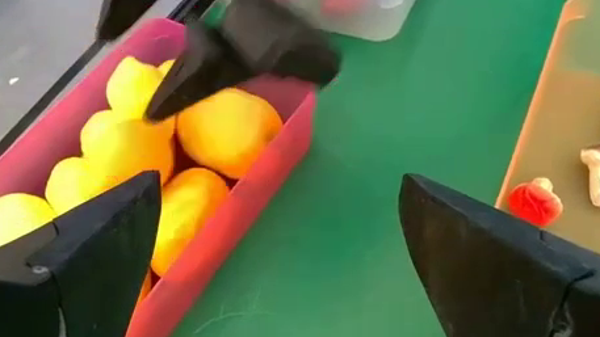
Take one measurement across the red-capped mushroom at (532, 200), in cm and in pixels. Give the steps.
Physical size ≈ 2.9 cm
Opposite edges: (523, 184), (546, 225)
Size in pixels = √((546 − 523)² + (225 − 184)²) = 47 px
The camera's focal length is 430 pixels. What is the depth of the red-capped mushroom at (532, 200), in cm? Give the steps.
Distance = focal length × physical size / size in pixels = 430 × 2.9 / 47 = 26.5 cm
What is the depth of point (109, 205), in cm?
8.5
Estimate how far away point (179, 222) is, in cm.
28.3
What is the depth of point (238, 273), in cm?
30.8
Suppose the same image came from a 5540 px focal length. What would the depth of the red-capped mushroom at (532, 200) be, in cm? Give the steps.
Distance = focal length × physical size / size in pixels = 5540 × 2.9 / 47 = 341.8 cm
